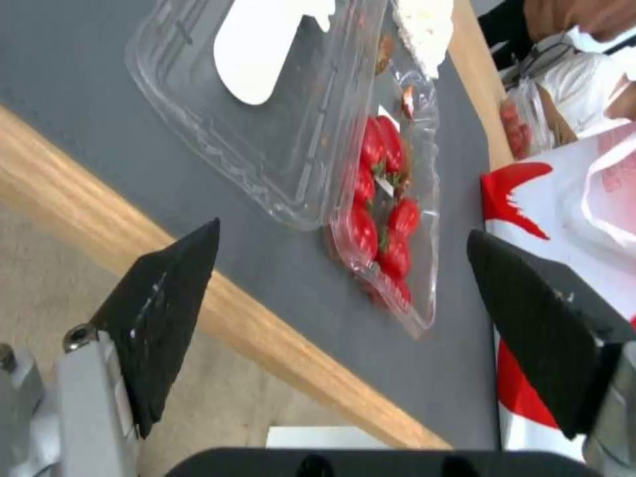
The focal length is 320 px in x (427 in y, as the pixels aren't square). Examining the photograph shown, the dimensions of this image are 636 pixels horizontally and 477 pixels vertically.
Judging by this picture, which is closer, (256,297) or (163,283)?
(163,283)

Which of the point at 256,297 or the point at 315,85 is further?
the point at 315,85

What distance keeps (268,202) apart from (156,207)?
5.8 cm

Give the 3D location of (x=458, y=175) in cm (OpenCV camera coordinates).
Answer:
(17.2, -5.9, 38.8)

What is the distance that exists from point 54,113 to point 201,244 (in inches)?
2.49

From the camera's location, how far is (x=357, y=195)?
0.676ft

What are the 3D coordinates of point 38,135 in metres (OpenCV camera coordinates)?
(-0.094, -0.026, 0.107)

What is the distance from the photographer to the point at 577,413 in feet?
0.256

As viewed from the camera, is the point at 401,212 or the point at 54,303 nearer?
the point at 401,212

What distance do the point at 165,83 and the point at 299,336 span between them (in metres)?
0.112

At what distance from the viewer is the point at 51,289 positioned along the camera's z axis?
65.7 cm

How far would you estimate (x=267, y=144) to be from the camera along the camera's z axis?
0.180 meters

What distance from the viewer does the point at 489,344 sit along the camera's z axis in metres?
0.350

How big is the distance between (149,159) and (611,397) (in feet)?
0.515

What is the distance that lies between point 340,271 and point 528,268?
4.76 inches

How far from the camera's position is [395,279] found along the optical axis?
0.700ft

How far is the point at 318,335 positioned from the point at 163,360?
10.4 cm

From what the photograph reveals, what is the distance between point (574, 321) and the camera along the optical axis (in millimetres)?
78

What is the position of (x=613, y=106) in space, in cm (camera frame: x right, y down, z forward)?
(153.4, -51.5, 164.3)

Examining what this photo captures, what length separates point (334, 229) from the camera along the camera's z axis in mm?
175

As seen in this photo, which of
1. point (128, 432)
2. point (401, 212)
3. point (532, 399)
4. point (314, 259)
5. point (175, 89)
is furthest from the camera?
point (532, 399)

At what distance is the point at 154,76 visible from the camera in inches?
5.54

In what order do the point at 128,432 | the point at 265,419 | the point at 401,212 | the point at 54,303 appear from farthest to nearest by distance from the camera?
the point at 265,419 > the point at 54,303 > the point at 401,212 > the point at 128,432
